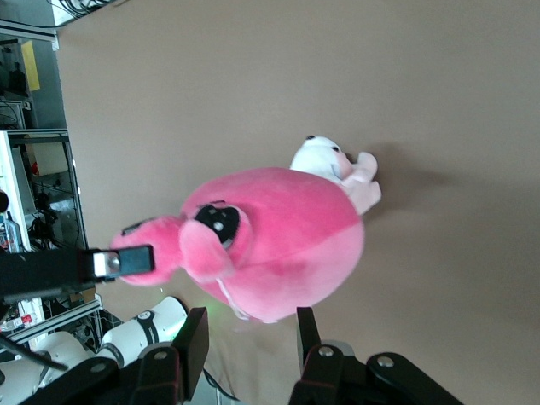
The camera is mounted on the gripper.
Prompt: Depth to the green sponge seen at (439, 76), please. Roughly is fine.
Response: not in frame

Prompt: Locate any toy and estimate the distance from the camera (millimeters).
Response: (279, 236), 267 millimetres

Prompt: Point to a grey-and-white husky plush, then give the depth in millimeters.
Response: not visible

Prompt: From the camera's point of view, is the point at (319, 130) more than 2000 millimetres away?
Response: no

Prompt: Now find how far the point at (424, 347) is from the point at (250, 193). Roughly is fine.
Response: 523 millimetres

